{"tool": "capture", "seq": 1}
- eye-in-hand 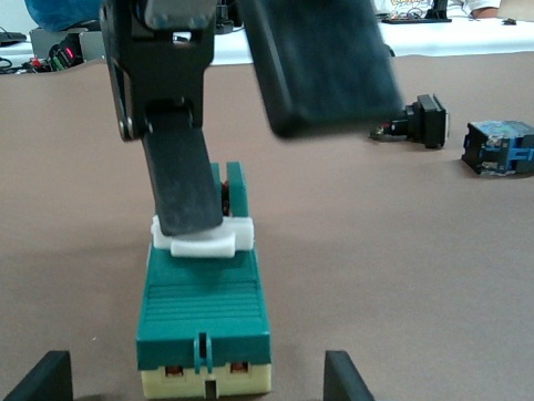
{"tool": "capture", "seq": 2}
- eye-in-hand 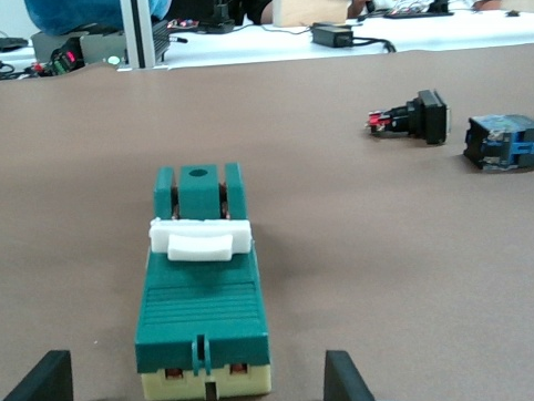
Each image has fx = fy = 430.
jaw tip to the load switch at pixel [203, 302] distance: 3.3 cm
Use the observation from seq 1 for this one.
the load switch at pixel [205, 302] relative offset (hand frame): Right 0.3 cm, then up 3.2 cm, then back 1.0 cm
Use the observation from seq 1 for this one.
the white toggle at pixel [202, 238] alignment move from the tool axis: Right 0.2 cm, then up 5.3 cm
